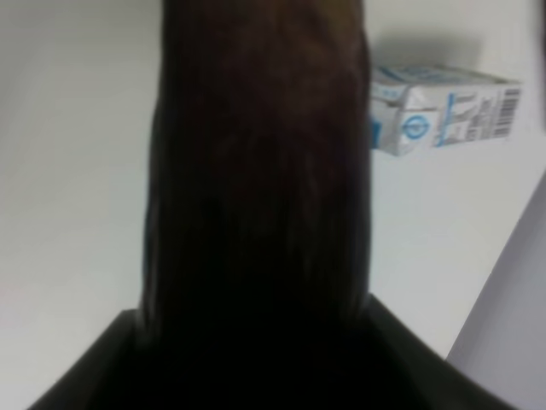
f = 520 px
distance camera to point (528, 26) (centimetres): 42
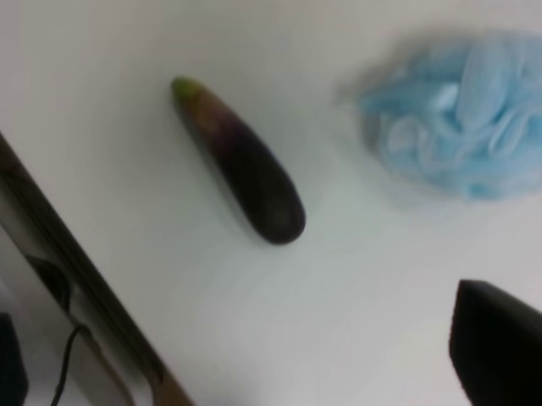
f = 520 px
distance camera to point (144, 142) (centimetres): 40
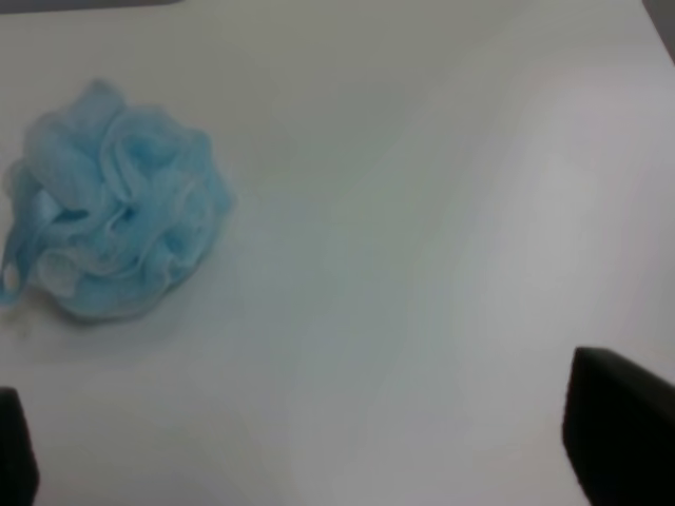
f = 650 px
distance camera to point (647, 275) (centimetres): 43
